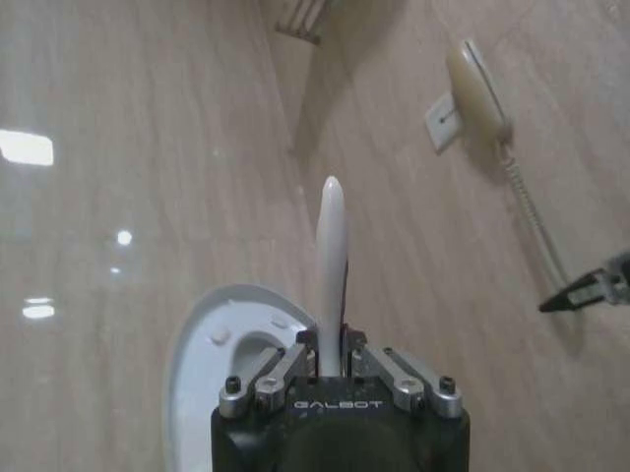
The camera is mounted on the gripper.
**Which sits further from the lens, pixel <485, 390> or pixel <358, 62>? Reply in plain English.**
Pixel <358, 62> is the more distant one.

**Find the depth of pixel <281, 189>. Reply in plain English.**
Maybe 1.285 m.

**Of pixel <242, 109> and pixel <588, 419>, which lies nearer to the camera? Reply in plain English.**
That would be pixel <588, 419>.

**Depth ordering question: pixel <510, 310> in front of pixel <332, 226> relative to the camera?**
No

